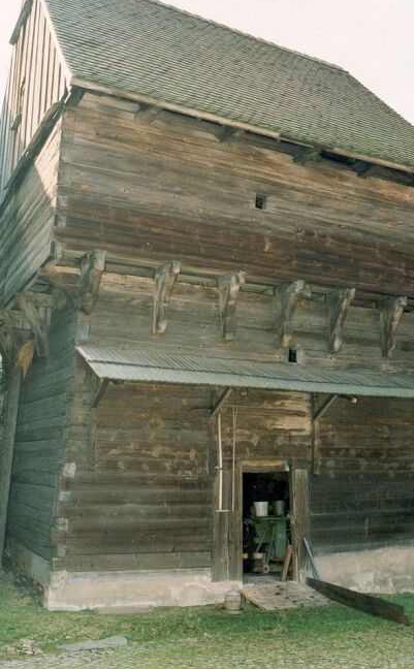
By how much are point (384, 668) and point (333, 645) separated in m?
1.34

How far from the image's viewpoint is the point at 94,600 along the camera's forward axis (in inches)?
435

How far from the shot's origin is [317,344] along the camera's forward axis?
1413 centimetres

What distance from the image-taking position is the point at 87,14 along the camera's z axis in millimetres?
14525

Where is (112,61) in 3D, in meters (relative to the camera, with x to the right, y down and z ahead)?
(-1.76, -5.07, 12.52)

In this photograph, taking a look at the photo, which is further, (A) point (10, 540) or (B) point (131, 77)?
(A) point (10, 540)

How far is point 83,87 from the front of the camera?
11.1 meters

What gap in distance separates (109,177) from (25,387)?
5.51 meters

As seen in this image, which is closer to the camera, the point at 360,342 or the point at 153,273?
the point at 153,273

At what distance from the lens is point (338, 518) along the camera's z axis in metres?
13.8

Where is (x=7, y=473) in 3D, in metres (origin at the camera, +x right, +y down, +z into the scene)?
(-4.37, 3.05, 14.65)

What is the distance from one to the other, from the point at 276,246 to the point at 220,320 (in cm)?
182

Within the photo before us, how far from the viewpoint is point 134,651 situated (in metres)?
8.95

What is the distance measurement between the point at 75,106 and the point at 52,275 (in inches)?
117

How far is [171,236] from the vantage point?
12.1 m

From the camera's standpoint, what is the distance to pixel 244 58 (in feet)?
55.6

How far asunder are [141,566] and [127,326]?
4224 mm

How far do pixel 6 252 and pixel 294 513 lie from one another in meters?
8.52

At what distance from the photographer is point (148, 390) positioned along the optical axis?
12158 mm

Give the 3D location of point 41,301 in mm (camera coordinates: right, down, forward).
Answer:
(-3275, -643, 13307)
